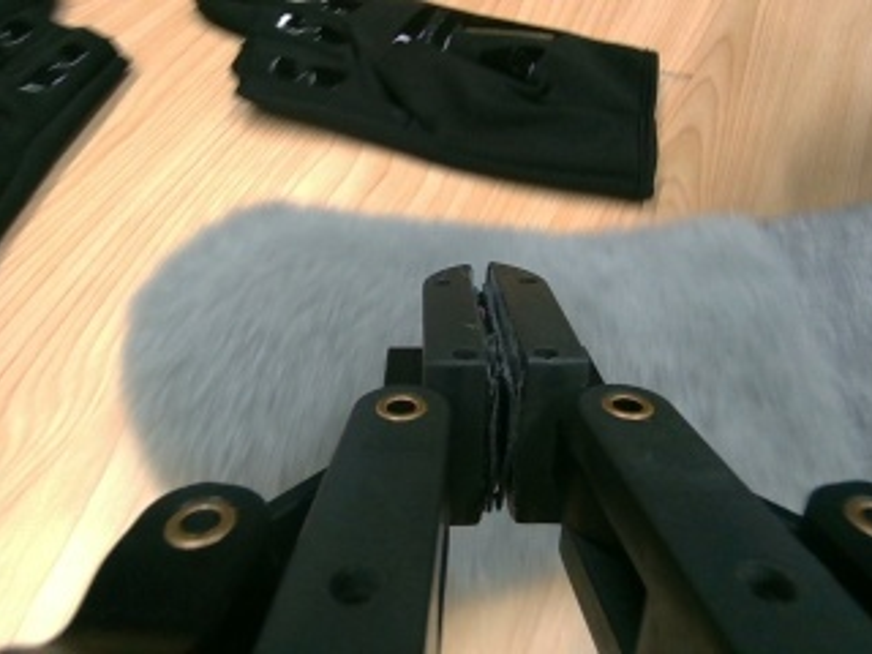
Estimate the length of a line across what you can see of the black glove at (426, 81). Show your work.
Actual span ≈ 18.0 cm
Edges: (246, 43), (654, 130)
Apparent span = √((654 − 246)² + (130 − 43)²) = 417 px
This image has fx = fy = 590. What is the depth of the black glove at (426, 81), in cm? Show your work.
Distance = focal length × actual span / apparent span = 590 × 18.0 / 417 = 25.5 cm
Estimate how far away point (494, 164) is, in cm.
24.3
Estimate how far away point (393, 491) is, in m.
0.062
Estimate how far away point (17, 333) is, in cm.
19.8
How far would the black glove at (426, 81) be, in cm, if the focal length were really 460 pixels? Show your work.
Distance = focal length × actual span / apparent span = 460 × 18.0 / 417 = 19.9 cm
